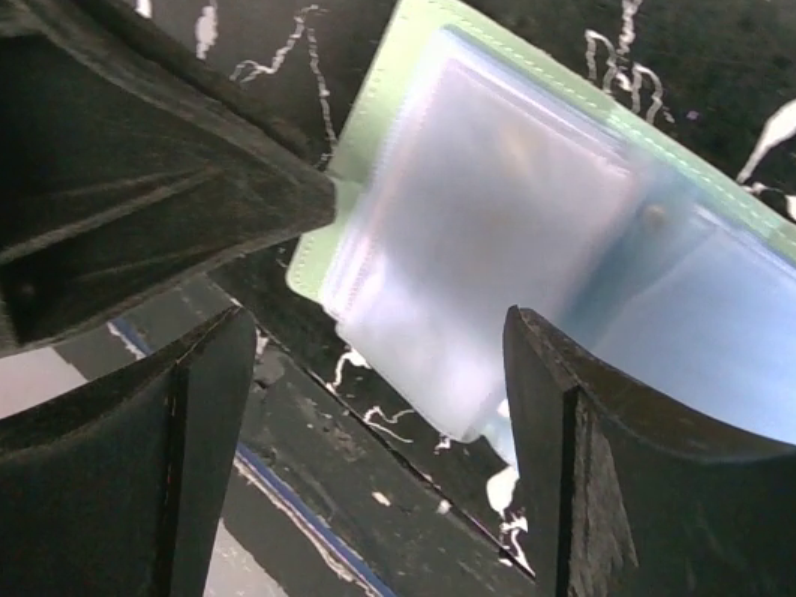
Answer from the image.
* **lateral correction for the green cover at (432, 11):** Right: 0.6 inches
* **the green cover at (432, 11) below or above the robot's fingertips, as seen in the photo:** Above
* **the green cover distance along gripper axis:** 2.7 inches
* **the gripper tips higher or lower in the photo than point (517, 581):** Higher
